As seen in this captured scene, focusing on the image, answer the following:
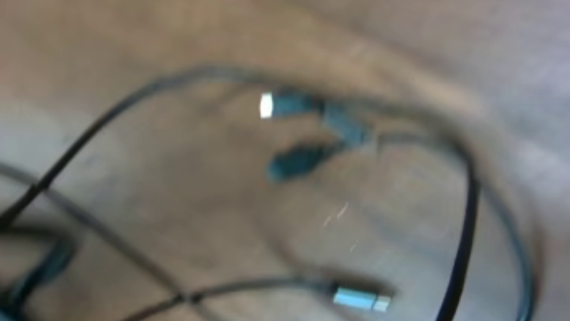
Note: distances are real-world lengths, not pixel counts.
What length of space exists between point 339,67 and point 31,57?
302 millimetres

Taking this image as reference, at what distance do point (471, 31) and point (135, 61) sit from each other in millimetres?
227

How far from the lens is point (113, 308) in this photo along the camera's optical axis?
398mm

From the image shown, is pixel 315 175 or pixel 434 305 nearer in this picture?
pixel 434 305

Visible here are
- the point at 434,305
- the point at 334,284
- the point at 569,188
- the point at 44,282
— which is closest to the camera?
the point at 569,188

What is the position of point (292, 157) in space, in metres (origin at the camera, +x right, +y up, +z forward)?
(0.003, 0.002, 0.313)

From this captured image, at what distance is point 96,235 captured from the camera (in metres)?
0.41

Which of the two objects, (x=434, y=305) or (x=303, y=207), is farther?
(x=303, y=207)

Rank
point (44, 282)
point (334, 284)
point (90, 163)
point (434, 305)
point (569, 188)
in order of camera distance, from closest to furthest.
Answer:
point (569, 188) → point (434, 305) → point (334, 284) → point (90, 163) → point (44, 282)

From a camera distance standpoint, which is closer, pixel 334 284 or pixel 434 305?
pixel 434 305

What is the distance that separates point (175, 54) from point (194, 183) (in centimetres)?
9.0

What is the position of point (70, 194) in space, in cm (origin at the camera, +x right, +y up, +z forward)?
(-18.0, -2.9, 42.3)

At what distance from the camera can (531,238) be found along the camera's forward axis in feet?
0.82

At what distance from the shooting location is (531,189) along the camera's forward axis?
251 millimetres

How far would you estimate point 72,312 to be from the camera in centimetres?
42.4

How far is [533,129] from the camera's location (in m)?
0.25

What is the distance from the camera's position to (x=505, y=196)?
0.841ft

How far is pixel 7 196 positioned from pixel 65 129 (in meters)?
0.12

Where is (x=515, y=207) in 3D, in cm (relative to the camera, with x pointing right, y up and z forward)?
(10.1, -2.1, 25.4)

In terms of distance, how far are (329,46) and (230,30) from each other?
71mm

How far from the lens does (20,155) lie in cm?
46.3

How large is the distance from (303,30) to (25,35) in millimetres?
290

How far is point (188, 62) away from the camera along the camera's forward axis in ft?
1.16
